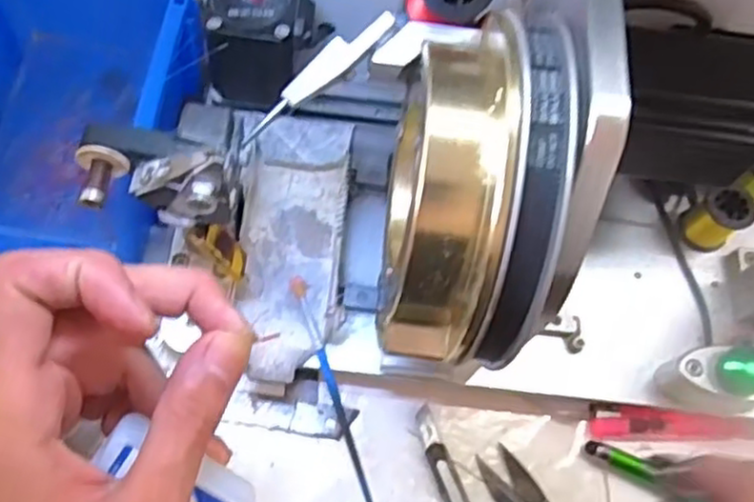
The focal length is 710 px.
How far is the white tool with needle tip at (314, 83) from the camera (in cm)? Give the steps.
Opposite edges: (242, 146), (391, 12)
True size: about 6.9 cm
Apparent size = sqrt((391 - 242)^2 + (146 - 12)^2) = 200 px
Distance = focal length * true size / apparent size = 710 * 6.9 / 200 = 24.5 cm
